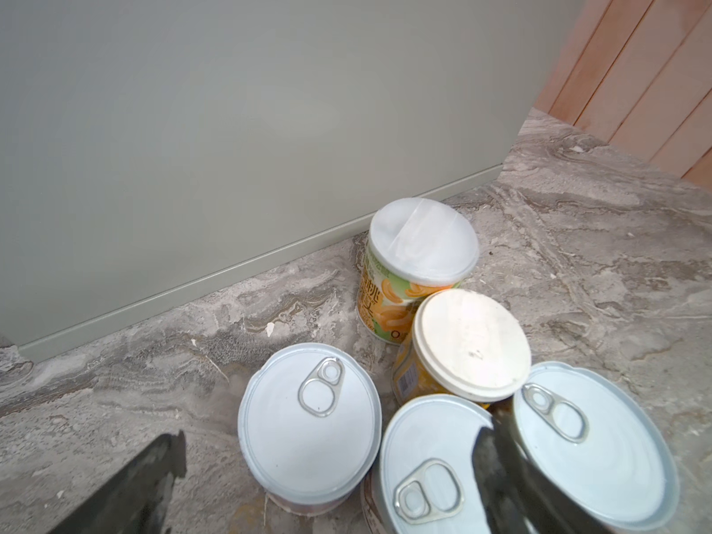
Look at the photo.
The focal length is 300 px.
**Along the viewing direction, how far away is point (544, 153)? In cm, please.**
Estimated at 50.3 centimeters.

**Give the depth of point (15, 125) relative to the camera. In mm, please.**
Roughly 125 millimeters from the viewpoint.

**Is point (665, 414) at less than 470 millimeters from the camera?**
Yes.

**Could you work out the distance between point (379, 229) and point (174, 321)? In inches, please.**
It's about 7.4 inches.

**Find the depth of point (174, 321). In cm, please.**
Close to 24.1 centimeters.

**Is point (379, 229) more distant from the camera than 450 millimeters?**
No.

